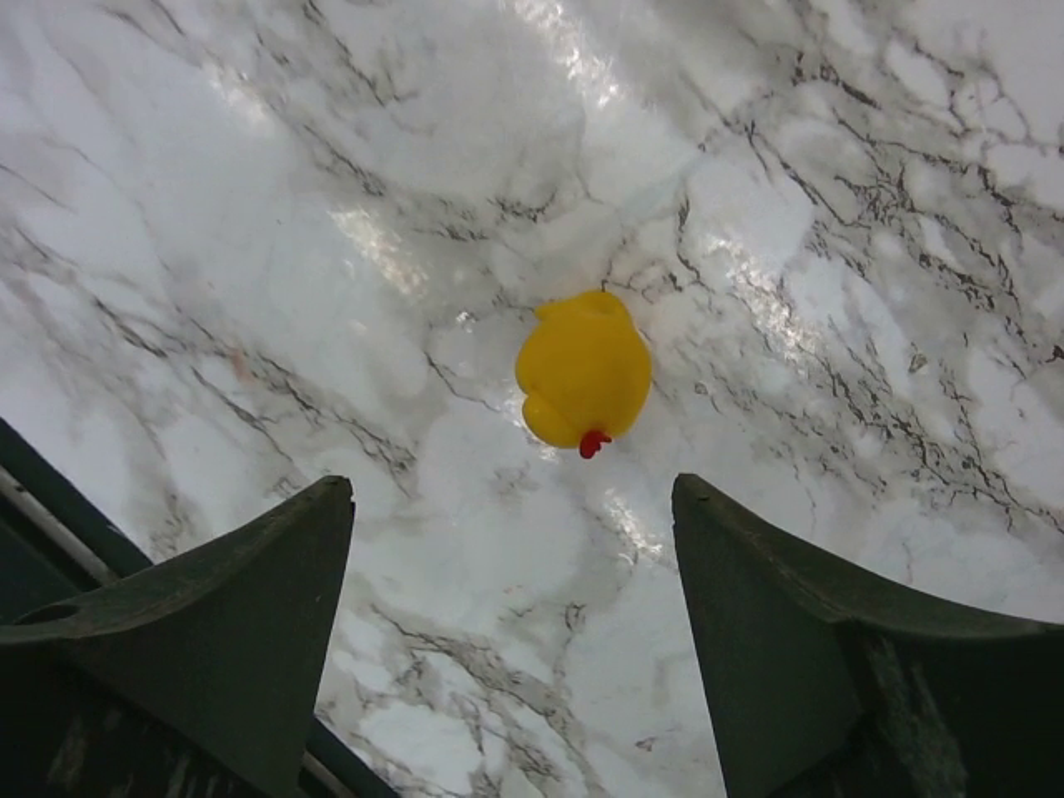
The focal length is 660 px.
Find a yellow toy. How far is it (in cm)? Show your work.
Position in the image: (586, 358)
Edge pixels: (523, 347), (645, 395)
Size in the image = sqrt((645 - 523)**2 + (395 - 347)**2) = 131 px
Real size ~ 3.6 cm
Depth = focal length * real size / size in the image = 660 * 3.6 / 131 = 18.1 cm
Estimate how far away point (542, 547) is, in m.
0.246
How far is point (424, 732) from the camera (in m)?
0.280
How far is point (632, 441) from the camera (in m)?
0.230
